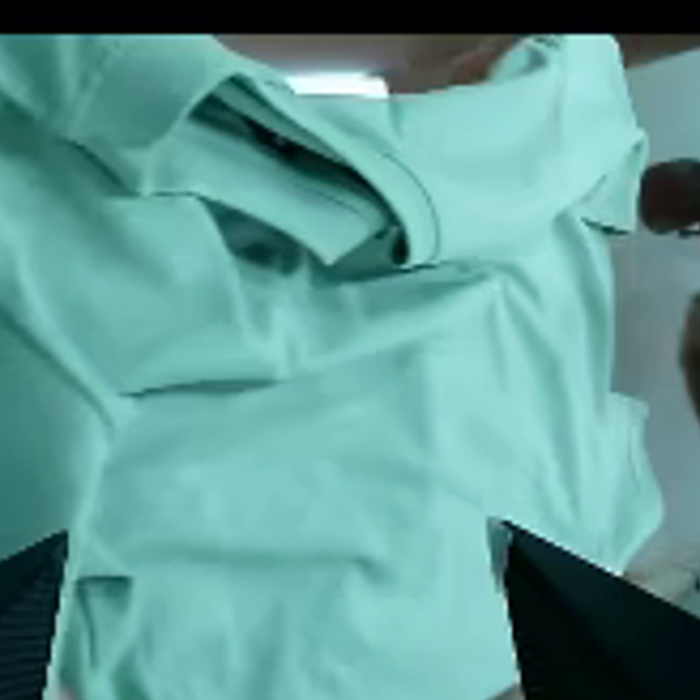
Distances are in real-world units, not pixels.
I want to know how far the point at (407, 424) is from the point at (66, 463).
Approx. 7.5 in
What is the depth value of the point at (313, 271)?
Approx. 16.0 in
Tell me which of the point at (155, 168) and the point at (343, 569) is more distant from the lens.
The point at (343, 569)
